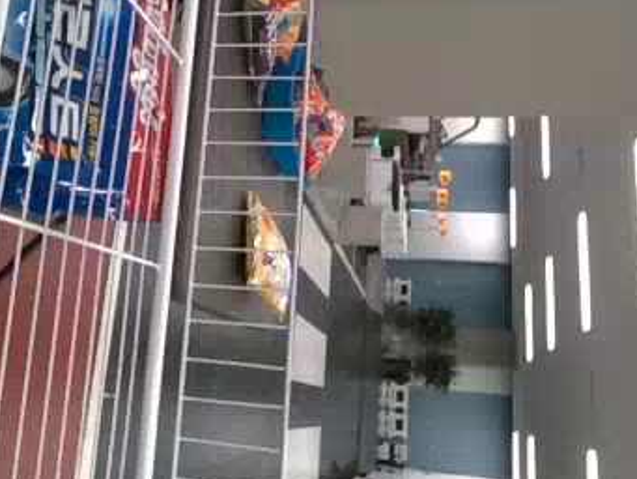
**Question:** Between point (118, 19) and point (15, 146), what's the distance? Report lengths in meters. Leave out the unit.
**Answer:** 0.114

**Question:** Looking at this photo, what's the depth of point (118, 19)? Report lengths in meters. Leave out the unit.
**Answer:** 0.492

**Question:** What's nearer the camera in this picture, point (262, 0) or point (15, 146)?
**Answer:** point (15, 146)

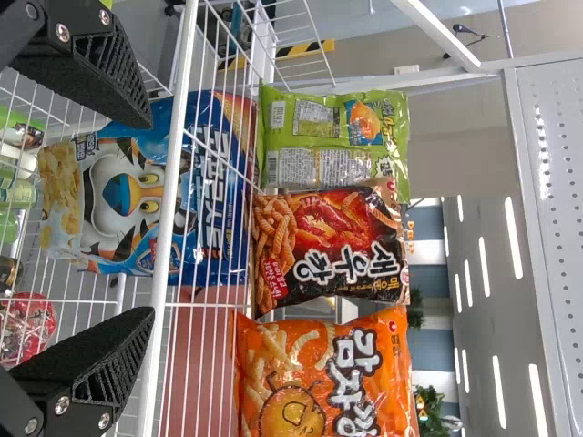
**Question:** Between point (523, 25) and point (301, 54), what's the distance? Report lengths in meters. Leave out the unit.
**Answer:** 1.092

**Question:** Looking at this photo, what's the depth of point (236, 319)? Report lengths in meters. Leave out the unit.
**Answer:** 0.433

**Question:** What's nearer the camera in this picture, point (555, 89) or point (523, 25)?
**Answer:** point (555, 89)

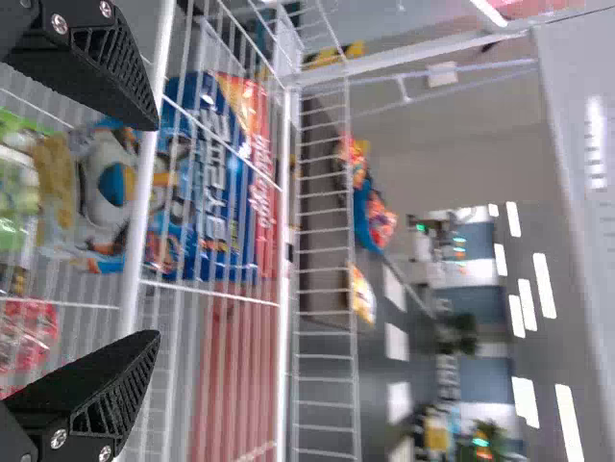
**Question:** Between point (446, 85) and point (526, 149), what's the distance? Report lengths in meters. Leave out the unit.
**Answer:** 0.448

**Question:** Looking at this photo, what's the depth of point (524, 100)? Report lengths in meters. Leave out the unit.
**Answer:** 1.528

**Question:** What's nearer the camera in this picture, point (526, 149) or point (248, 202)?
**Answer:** point (248, 202)

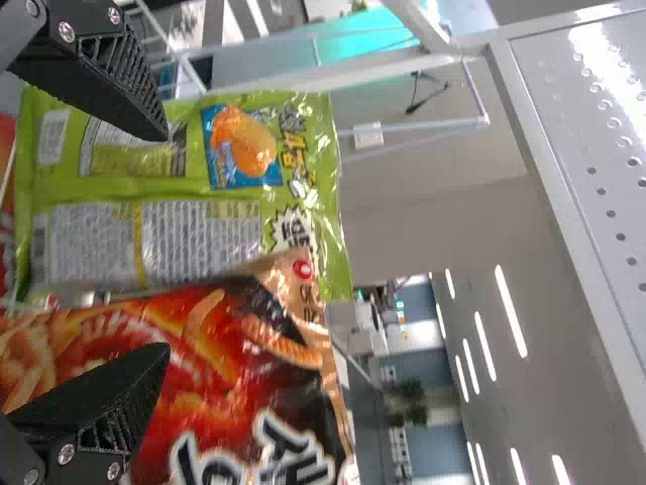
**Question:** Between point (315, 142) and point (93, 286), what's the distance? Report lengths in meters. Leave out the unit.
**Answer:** 0.176

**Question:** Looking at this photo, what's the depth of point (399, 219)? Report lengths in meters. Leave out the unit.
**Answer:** 1.616

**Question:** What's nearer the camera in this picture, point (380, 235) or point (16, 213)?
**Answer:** point (16, 213)

